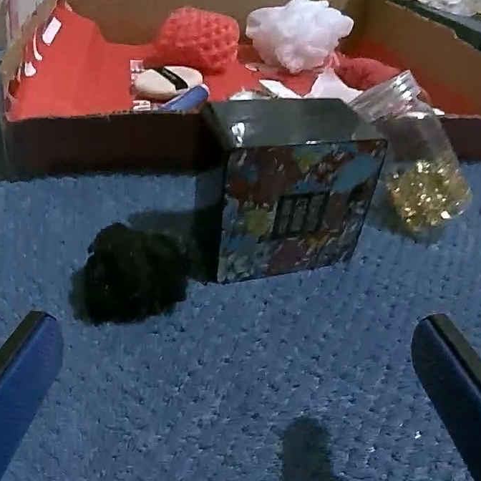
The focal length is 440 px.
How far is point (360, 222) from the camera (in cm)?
19.2
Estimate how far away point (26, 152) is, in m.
0.222
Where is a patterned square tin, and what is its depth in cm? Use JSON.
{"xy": [296, 195], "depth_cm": 17.0}
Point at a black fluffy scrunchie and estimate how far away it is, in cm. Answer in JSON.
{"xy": [132, 272], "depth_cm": 15.0}
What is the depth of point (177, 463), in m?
0.115
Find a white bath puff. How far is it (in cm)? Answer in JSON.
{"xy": [300, 30], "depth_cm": 38.6}
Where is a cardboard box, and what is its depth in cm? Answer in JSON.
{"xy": [94, 144], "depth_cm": 22.8}
